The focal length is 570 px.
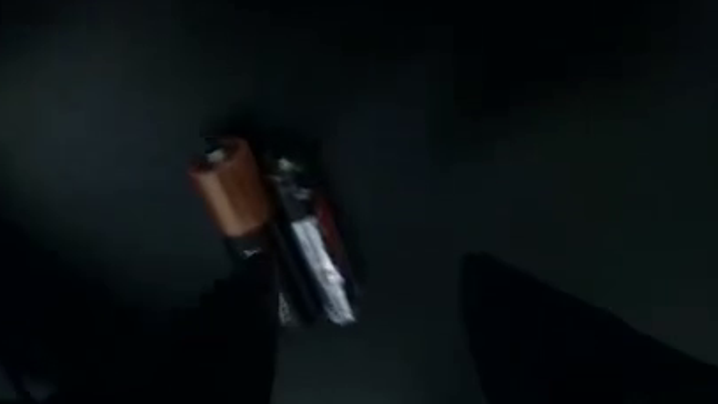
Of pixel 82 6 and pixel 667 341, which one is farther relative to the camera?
pixel 667 341

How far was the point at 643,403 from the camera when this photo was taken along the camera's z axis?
5.9cm

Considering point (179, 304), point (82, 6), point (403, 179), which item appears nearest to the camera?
point (82, 6)

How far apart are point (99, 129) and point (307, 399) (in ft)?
0.338

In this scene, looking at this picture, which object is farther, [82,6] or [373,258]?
[373,258]

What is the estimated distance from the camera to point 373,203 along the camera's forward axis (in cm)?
13.4

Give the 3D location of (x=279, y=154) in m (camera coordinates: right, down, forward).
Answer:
(-0.017, -0.010, 0.122)

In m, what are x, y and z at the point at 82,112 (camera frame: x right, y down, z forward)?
(-0.061, -0.020, 0.121)

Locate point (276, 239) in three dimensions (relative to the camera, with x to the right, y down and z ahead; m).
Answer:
(-0.018, 0.008, 0.124)

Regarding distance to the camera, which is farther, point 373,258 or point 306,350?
point 306,350

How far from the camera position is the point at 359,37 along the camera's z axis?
11.0 centimetres

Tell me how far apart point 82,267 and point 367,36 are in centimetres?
9.8

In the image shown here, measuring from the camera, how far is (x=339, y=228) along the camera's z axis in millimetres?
138

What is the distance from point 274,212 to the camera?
4.75 inches

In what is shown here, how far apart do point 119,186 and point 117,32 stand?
0.126ft

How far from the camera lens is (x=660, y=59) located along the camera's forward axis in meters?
0.112

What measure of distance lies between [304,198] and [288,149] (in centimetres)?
1.2

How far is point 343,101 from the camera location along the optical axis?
118 millimetres

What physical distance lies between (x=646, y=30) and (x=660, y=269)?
0.062 m

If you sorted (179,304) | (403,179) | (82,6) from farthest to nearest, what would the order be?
1. (179,304)
2. (403,179)
3. (82,6)

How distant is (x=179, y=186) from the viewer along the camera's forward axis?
13.2 cm

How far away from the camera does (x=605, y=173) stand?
128 mm

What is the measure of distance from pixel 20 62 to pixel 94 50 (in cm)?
1.7
